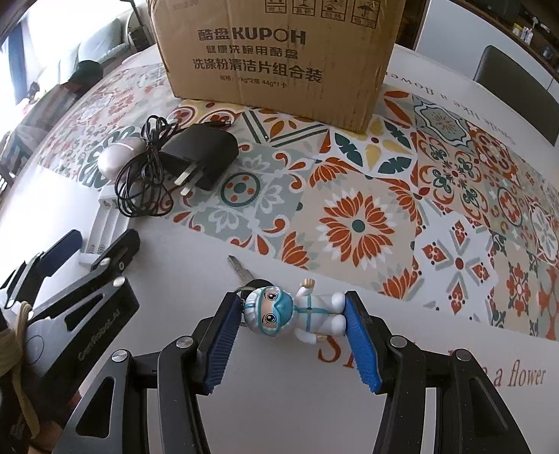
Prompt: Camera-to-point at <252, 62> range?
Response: 169 millimeters

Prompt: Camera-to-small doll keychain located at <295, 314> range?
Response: 100 millimeters

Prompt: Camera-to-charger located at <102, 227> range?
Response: 155 millimeters

